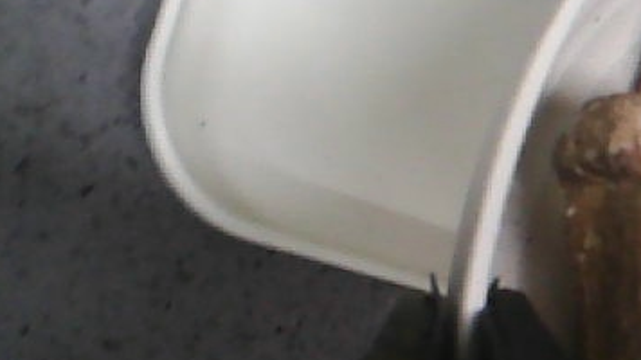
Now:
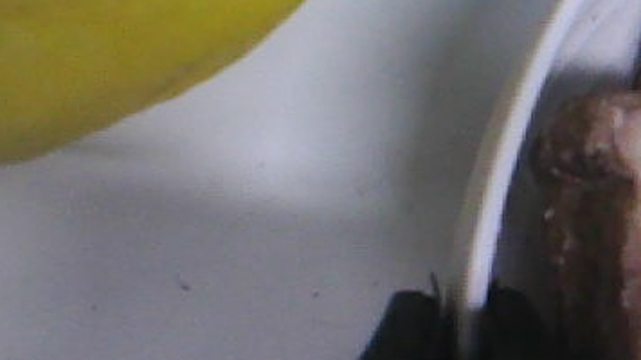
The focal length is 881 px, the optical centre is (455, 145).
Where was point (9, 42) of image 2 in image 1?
out of view
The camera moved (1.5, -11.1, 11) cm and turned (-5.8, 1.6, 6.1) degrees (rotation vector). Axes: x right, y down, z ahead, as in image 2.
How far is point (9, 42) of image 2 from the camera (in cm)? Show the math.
In image 1: out of view, so can't triangulate
Depth by eye: about 8.7 cm
